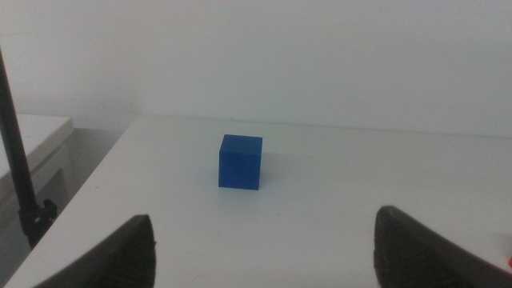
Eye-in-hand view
Check the distance from my fingertips to the blue cube. Report lengths in millimetres. -> 323 millimetres
Distance the end effector must still advance to come level with the thin black pole, in millimetres? -> 294 millimetres
How big is the sideways gap from the hand to the thin black pole, and which way, in millimetres? -> 286 millimetres left
